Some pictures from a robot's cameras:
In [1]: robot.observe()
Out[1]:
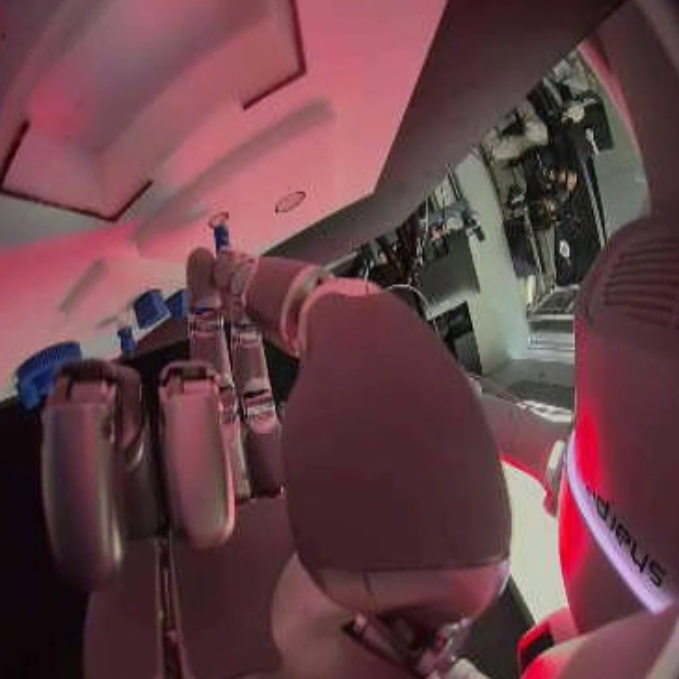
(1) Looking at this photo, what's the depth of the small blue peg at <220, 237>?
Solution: about 12.1 cm
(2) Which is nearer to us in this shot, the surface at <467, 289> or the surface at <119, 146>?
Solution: the surface at <119, 146>
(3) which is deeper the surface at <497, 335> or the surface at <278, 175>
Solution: the surface at <497, 335>
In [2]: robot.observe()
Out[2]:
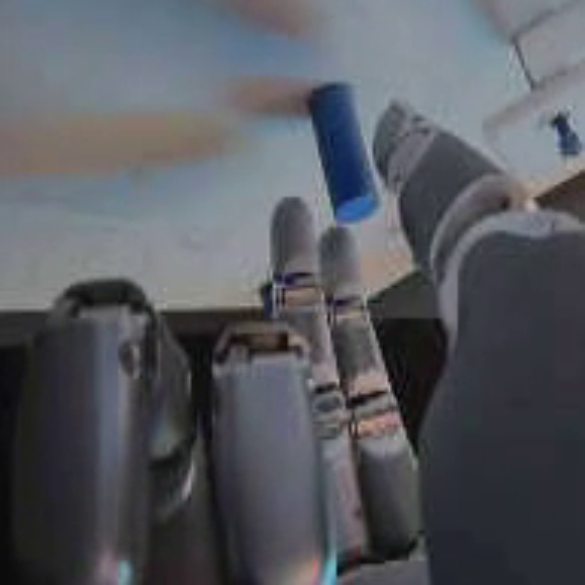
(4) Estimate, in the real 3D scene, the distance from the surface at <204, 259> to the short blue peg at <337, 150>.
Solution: about 13.5 cm
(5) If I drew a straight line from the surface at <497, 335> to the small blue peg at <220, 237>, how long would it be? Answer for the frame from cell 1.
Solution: about 351.2 cm
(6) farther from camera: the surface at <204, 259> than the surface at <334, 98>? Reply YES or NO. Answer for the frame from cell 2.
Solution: YES
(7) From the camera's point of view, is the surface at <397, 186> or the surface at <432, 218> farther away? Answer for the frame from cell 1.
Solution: the surface at <432, 218>
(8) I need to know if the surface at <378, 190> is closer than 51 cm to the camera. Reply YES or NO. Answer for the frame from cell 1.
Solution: YES
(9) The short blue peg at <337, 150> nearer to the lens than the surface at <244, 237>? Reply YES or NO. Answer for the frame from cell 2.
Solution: YES
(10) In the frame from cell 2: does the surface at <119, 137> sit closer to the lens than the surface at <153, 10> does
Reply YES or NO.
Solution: NO
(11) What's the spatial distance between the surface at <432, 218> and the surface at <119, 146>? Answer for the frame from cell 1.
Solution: about 161.6 cm
